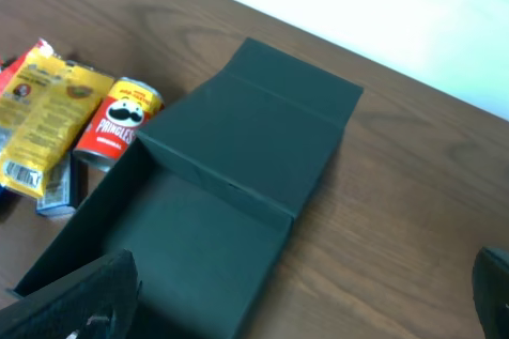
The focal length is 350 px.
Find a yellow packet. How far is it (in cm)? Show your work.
Pixel: (42, 139)
Edges: (12, 188), (89, 68)
Span in pixels = sqrt((89 - 12)^2 + (188 - 68)^2) = 143 px
Physical span: about 16.5 cm
Distance from the camera = focal length * physical span / span in pixels = 350 * 16.5 / 143 = 40.4 cm
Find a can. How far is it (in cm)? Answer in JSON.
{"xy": [133, 102], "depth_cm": 41.0}
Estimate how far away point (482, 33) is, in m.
0.453
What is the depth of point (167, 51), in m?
0.526
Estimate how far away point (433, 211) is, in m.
0.452
